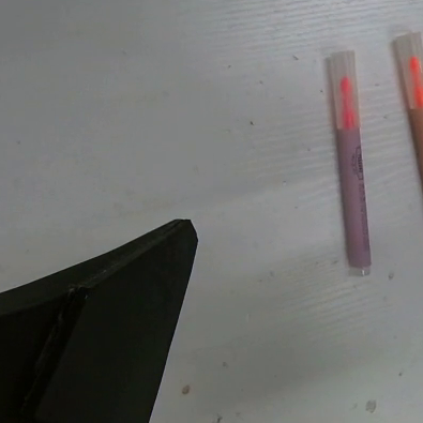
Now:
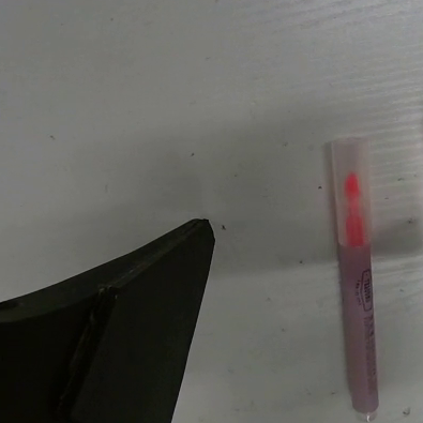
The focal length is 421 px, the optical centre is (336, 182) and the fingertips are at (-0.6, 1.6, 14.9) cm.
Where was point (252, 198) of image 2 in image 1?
[272, 98]
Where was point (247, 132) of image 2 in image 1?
[269, 49]
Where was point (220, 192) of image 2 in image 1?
[248, 94]
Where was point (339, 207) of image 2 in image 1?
[336, 103]
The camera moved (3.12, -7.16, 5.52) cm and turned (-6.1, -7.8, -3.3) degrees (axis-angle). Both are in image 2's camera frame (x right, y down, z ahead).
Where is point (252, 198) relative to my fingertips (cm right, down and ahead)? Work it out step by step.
In image 1: (272, 98)
Lens distortion: small
Corrected for the turn = (272, 98) rotated by (6.1, 7.8, 3.3) degrees = (335, 49)
Disparity in y = 49 - 198 = -149 px
Pixels from centre = 49 - 182 = -133 px
Depth = (focal length * move down - pixels from centre * move ahead) / disparity = (421 * (-7.16) - (-133) * 5.52) / (-149) = (-3014.36 - (-734.16)) / (-149) = -2280.2 / (-149) = 15.3 cm
Right of the camera = (x - centre x) * depth / focal length = (252 - 336) * 15.3 / 421 = -3.1 cm
Down from the camera = (y - centre y) * depth / focal length = (198 - 182) * 15.3 / 421 = 0.6 cm
From the fingertips = (right, down, depth) - fingertips = (-3.1, 0.6, 15.3) - (-0.6, 1.6, 14.9) = (-2.5, -1.0, 0.4) cm
Would closing now pinch that exact spot? maybe
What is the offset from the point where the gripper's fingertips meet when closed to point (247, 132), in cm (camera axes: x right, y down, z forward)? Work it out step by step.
In image 1: (269, 49)
Lens distortion: small
Corrected for the turn = (269, 49) rotated by (6.1, 7.8, 3.3) degrees = (335, -3)
Disparity in y = -3 - 132 = -135 px
Pixels from centre = -3 - 182 = -185 px
Depth = (focal length * move down - pixels from centre * move ahead) / disparity = (421 * (-7.16) - (-185) * 5.52) / (-135) = (-3014.36 - (-1021.2)) / (-135) = -1993.16 / (-135) = 14.8 cm
Right of the camera = (x - centre x) * depth / focal length = (247 - 336) * 14.8 / 421 = -3.1 cm
Down from the camera = (y - centre y) * depth / focal length = (132 - 182) * 14.8 / 421 = -1.8 cm
From the fingertips = (right, down, depth) - fingertips = (-3.1, -1.8, 14.8) - (-0.6, 1.6, 14.9) = (-2.5, -3.4, -0.1) cm
Would closing now pinch that exact spot? no
